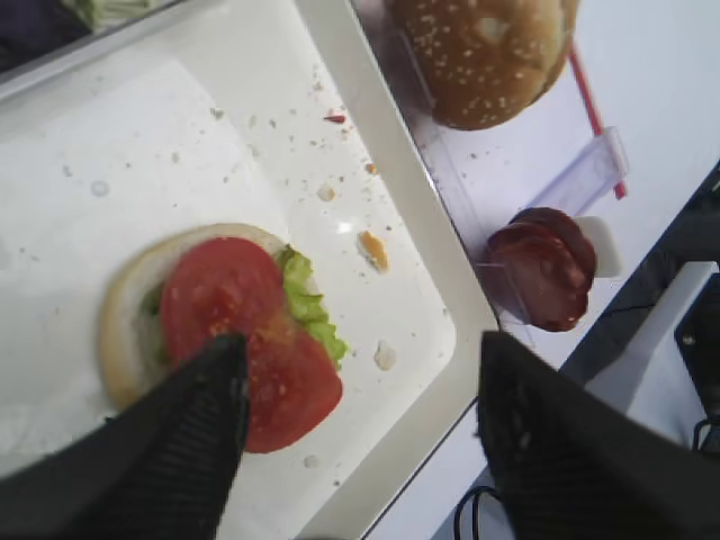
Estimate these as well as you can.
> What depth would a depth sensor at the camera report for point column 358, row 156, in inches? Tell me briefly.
Close to 10.7 inches.
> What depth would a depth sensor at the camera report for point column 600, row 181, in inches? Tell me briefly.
Close to 15.3 inches.
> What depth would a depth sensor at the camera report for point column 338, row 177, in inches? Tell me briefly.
Close to 10.4 inches.
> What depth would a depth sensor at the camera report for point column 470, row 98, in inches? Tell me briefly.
Close to 9.6 inches.
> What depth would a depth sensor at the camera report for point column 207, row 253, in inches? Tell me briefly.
Close to 7.9 inches.
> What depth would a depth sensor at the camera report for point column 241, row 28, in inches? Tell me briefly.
Close to 9.4 inches.
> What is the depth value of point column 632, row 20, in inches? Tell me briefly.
I'd say 16.6 inches.
